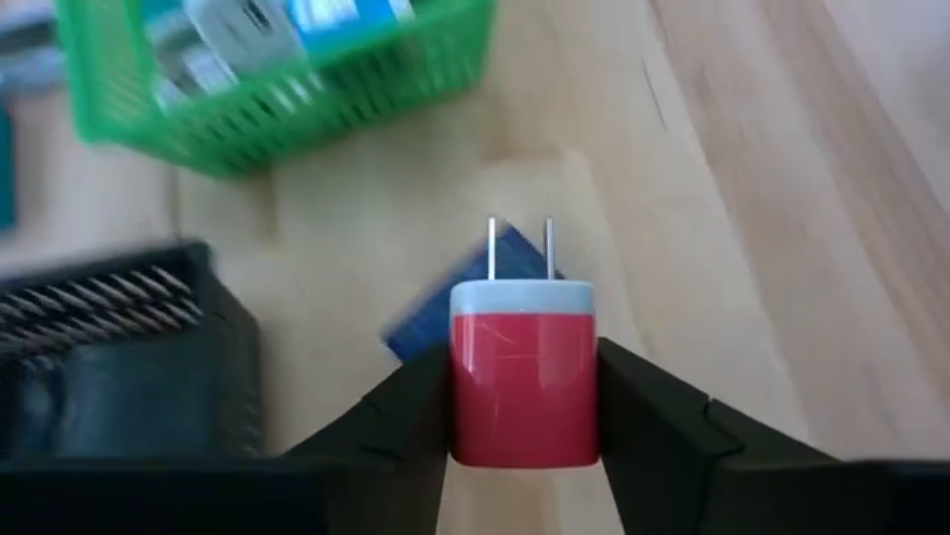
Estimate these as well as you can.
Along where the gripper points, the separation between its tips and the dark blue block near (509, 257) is 63 millimeters.
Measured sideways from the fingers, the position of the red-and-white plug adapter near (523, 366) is 2 millimeters to the left.
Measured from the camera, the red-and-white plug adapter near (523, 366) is 85 millimeters away.
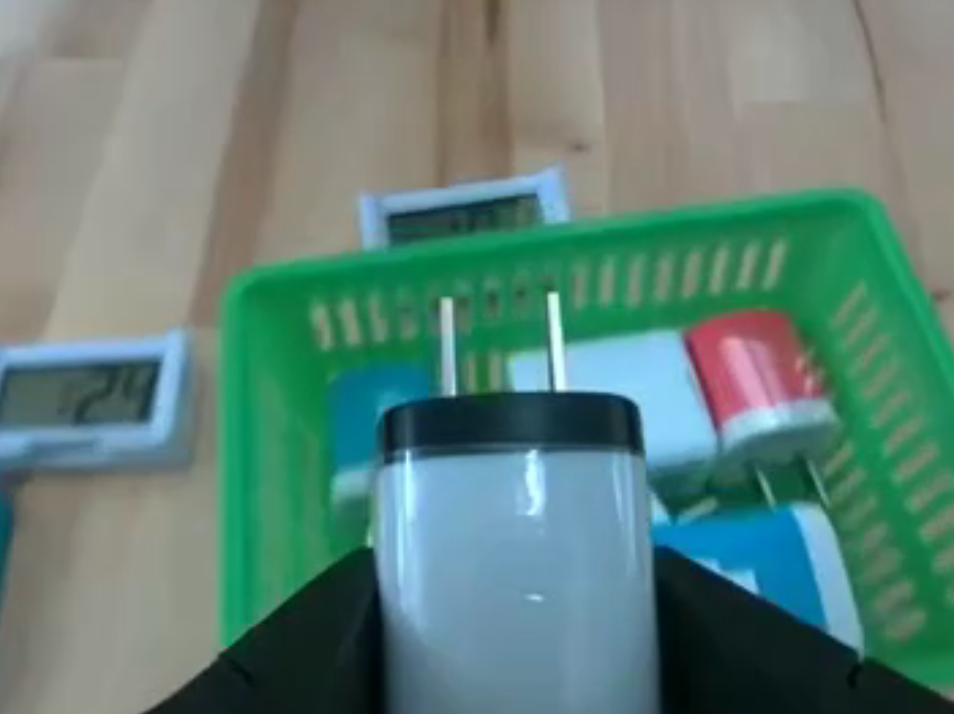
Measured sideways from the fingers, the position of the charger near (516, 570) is 2 millimeters to the left.
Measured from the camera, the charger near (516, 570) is 85 millimeters away.
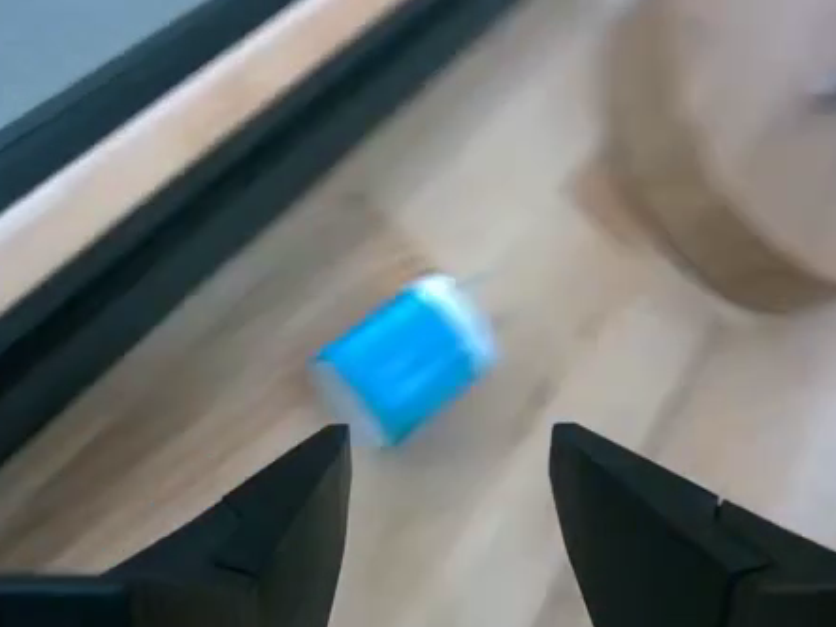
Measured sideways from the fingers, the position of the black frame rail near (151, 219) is 64 millimeters to the left.
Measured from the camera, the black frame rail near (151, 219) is 132 millimeters away.
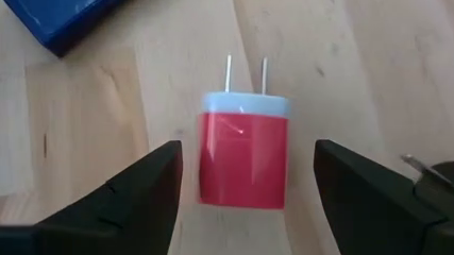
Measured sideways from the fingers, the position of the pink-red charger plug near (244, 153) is 3 millimeters to the left.
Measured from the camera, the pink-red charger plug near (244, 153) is 100 millimeters away.
